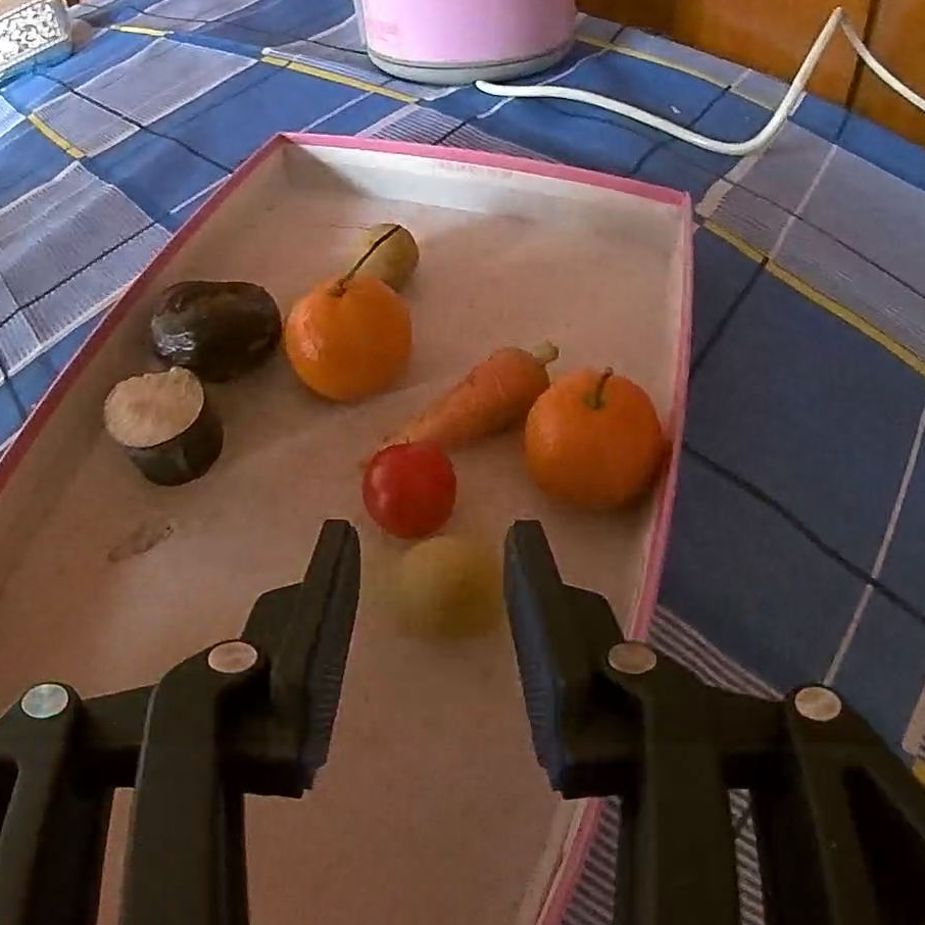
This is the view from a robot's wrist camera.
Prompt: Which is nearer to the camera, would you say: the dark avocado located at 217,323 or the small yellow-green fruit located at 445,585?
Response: the small yellow-green fruit

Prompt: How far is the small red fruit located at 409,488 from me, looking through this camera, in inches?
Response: ~6.5 in

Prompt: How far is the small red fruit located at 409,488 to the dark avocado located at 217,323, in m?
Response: ~0.088 m

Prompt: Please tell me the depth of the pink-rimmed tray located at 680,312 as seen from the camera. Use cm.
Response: ~19.2 cm

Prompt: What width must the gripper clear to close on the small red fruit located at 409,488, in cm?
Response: ~2.6 cm

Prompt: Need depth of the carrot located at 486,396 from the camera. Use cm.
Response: ~19.0 cm

